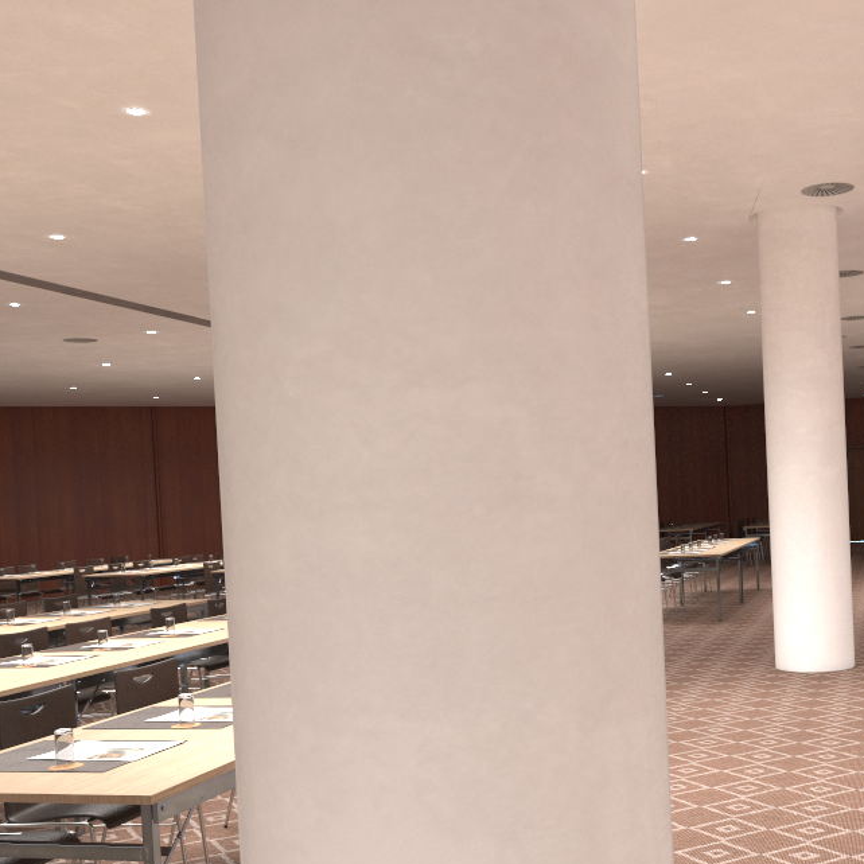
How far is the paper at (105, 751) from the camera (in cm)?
395.9
